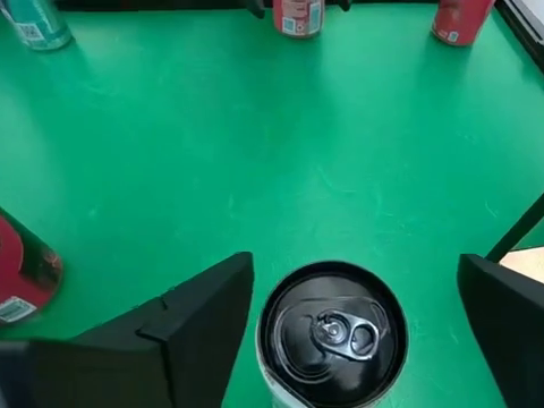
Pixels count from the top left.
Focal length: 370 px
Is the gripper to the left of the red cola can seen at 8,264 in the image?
No
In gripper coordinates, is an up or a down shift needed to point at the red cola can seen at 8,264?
Move down.
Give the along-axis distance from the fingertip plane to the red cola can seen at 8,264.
Around 10.8 cm forward.
